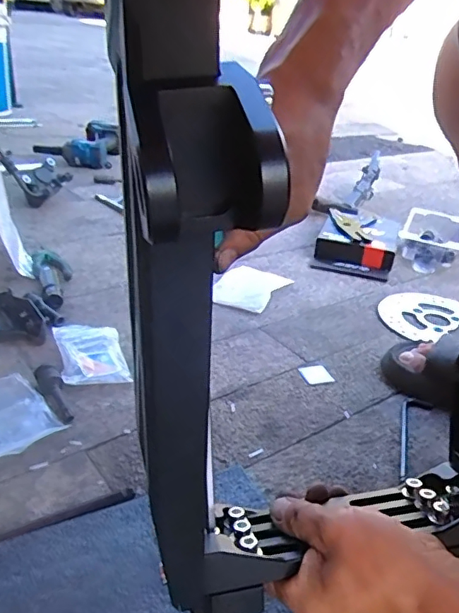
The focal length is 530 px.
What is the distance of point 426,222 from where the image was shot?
104.1cm

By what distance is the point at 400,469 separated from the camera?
520mm

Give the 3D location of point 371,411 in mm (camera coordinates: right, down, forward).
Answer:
(159, 118, 591)

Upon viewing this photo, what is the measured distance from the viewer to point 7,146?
1366mm

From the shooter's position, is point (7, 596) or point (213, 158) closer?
point (213, 158)

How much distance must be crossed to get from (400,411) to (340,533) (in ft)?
1.066

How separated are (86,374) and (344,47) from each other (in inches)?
17.09

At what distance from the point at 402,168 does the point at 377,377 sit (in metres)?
1.084

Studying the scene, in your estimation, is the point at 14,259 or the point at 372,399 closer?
the point at 372,399

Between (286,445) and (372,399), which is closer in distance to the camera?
(286,445)

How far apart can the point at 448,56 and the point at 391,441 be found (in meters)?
0.358

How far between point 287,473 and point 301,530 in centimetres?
18.4

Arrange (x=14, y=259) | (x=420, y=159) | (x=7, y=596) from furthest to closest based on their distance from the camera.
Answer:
1. (x=420, y=159)
2. (x=14, y=259)
3. (x=7, y=596)

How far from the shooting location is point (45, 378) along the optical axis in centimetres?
56.3

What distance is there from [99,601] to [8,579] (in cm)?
6.8

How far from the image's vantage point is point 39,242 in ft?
2.910

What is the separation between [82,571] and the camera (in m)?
0.384

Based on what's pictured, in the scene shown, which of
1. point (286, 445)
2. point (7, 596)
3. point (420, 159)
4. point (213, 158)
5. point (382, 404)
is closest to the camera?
point (213, 158)

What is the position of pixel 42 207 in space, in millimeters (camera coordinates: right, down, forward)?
(-354, -186, 1022)

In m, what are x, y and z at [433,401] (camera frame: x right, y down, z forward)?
(0.233, 0.109, 0.603)

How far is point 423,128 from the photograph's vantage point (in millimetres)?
1827

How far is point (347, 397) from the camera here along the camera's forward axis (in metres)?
0.613

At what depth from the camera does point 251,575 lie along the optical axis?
30.6 cm
